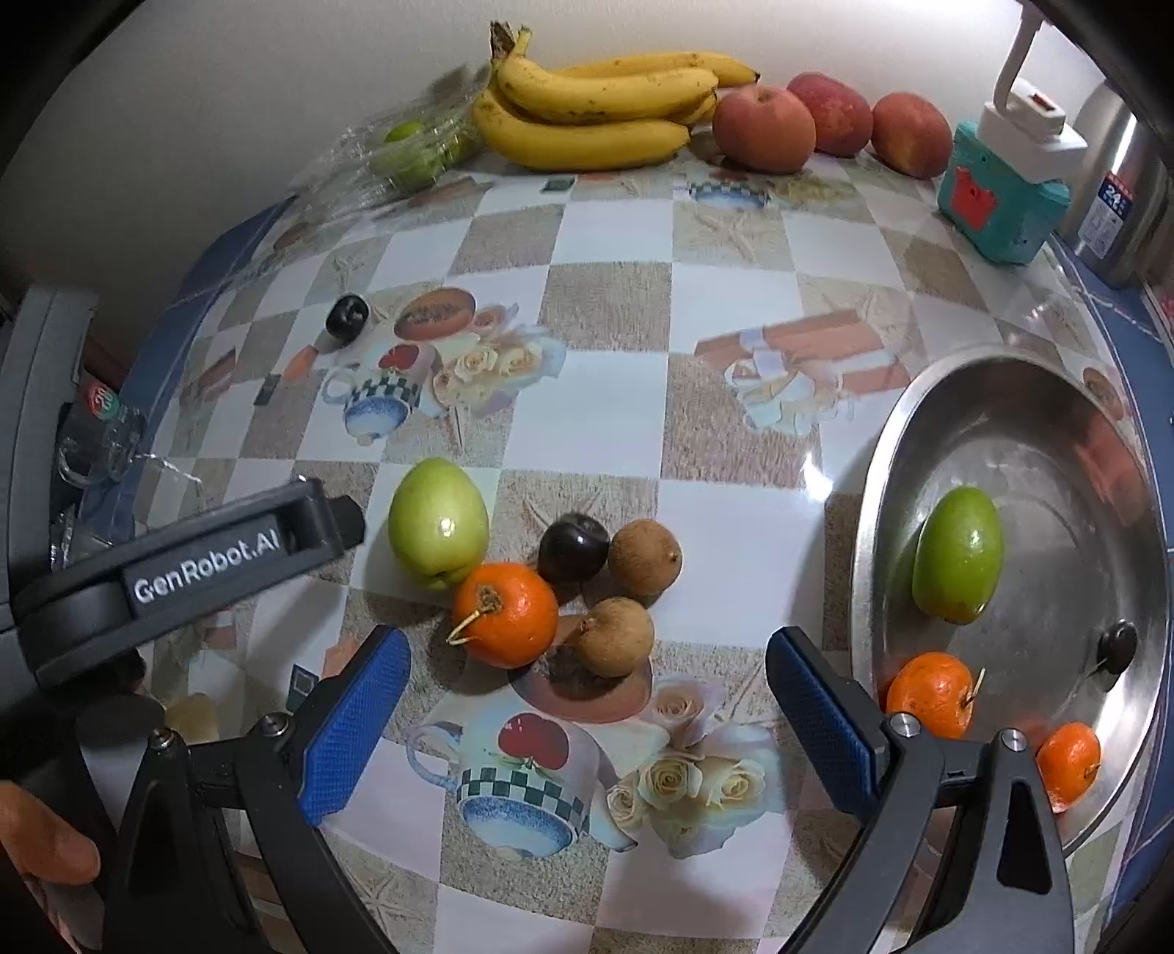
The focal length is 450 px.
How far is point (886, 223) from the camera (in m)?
0.201
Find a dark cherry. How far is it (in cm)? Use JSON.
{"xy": [572, 551], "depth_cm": 15.1}
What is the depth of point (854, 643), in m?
0.113
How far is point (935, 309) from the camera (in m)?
0.175
